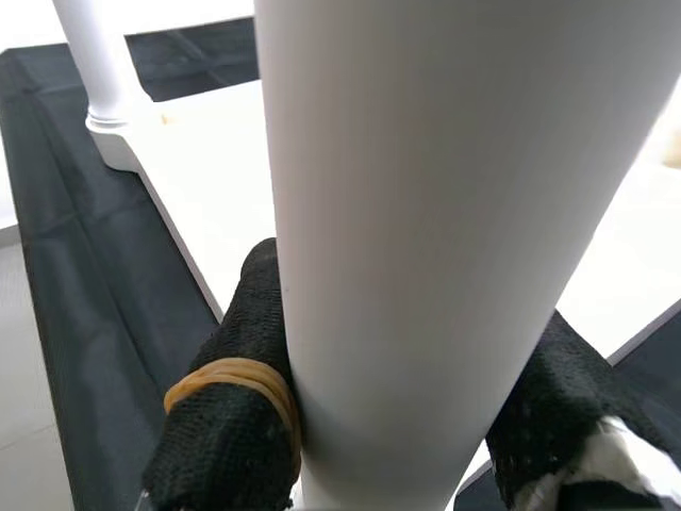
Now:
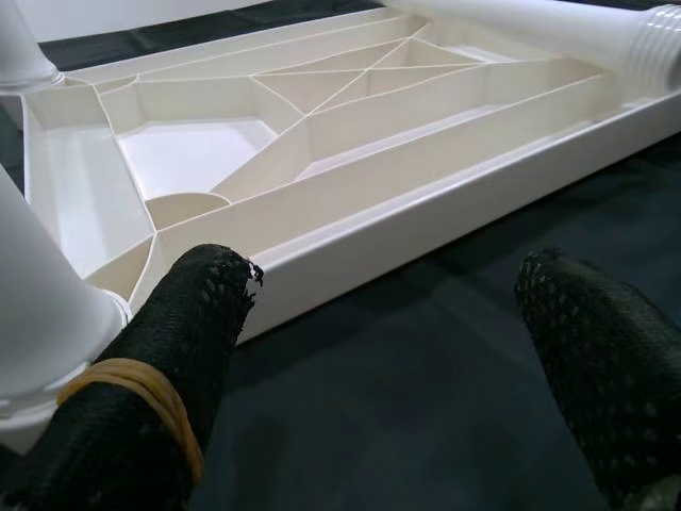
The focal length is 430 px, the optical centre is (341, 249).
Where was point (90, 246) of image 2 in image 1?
hidden
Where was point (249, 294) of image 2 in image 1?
on the gripper
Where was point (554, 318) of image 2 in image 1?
on the gripper
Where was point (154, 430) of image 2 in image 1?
on the gripper
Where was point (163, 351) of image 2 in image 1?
on the gripper
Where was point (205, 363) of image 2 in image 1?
on the gripper
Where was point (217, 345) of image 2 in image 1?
on the gripper
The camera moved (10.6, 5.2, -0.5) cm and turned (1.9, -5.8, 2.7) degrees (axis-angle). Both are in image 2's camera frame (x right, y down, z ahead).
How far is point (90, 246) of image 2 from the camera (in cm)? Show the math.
In image 1: hidden, so can't triangulate
Depth by eye: about 20.7 cm
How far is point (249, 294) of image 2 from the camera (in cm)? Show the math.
In image 1: it moves with the camera, so can't triangulate
Depth by eye: about 9.3 cm
